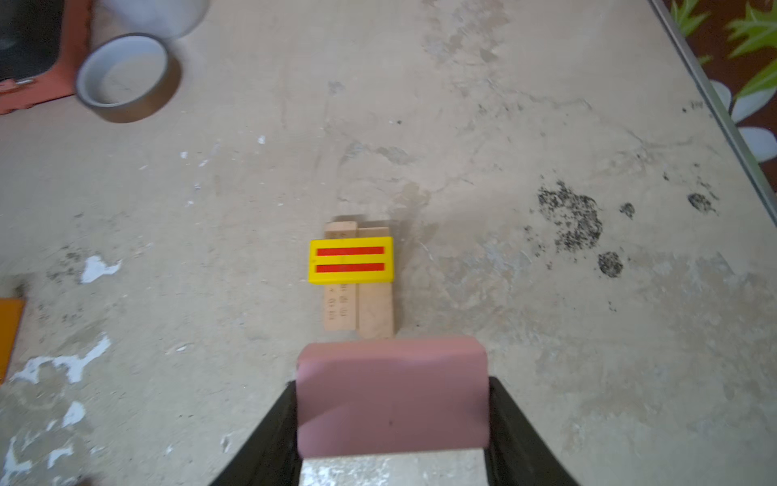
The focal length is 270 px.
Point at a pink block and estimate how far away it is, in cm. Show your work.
Pixel: (387, 395)
Endpoints: (297, 401), (488, 390)
Size in the image = √((488 − 297)² + (401 − 390)²) = 191 px
True size ≈ 5.8 cm
Depth = focal length × true size / size in the image = 270 × 5.8 / 191 = 8.2 cm
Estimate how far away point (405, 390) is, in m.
0.083
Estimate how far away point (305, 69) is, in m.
0.276
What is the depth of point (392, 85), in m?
0.267
